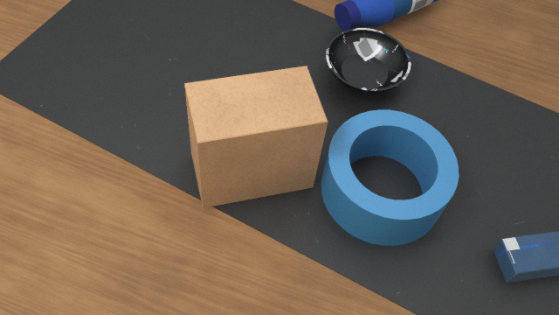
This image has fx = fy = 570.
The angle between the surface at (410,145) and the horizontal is 90°.
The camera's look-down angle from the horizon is 56°.
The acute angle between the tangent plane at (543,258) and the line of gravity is 90°.
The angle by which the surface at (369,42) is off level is 46°.
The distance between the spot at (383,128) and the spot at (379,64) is 121 mm.
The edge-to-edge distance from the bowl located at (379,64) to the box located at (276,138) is 67 mm.
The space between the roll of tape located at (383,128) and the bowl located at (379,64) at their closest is 41 mm.
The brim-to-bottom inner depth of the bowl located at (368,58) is 19 mm.
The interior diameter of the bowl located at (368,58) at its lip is 82 mm.
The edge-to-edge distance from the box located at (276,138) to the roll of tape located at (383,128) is 8 mm.
